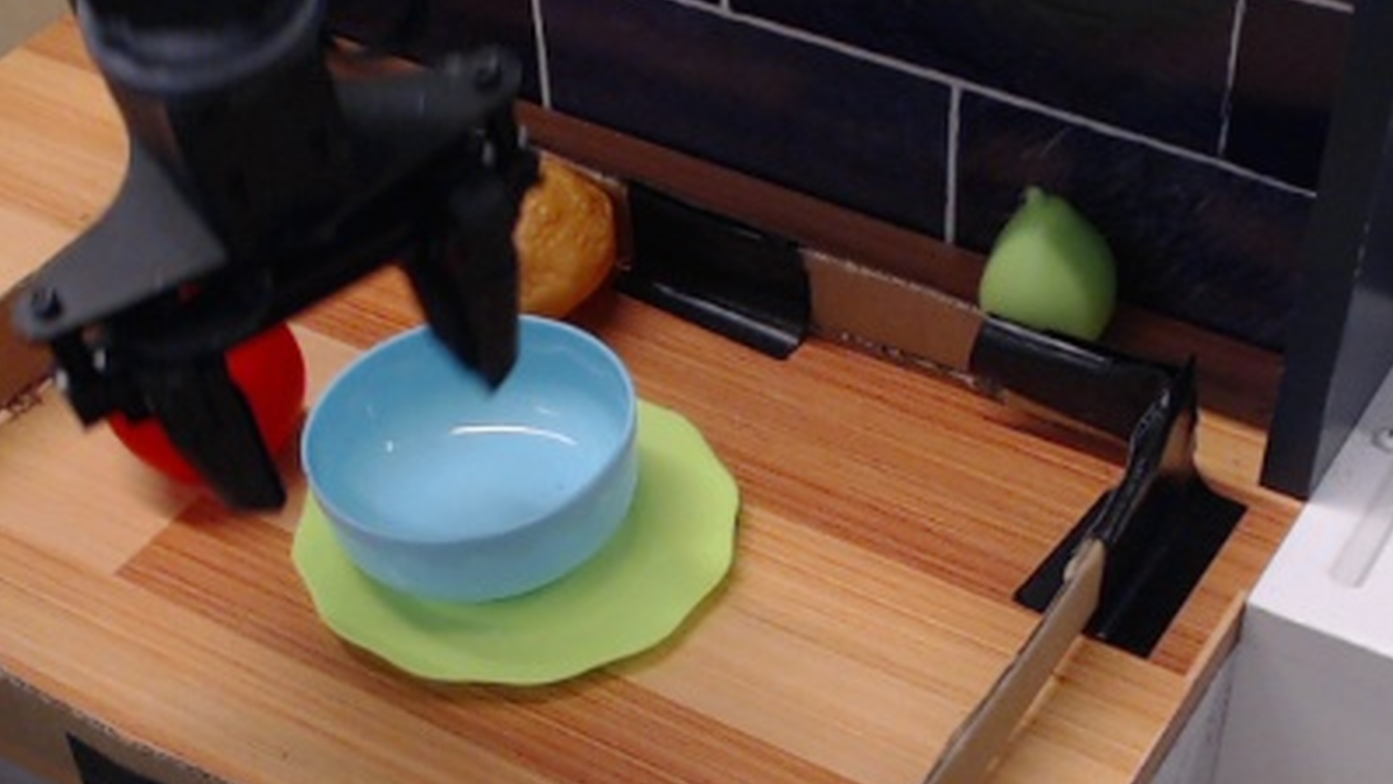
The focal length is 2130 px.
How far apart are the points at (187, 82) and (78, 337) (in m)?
0.063
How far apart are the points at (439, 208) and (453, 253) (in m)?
0.009
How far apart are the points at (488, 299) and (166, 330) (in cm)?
6.3
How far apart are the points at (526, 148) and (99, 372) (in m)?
0.091
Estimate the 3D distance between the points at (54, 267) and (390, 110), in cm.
6.7
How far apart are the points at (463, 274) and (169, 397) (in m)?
0.061
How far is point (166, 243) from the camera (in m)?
0.379
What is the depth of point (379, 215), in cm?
40.4
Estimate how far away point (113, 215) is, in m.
0.384
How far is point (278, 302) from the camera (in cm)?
39.8
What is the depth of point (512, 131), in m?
0.406
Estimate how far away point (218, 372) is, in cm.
38.8
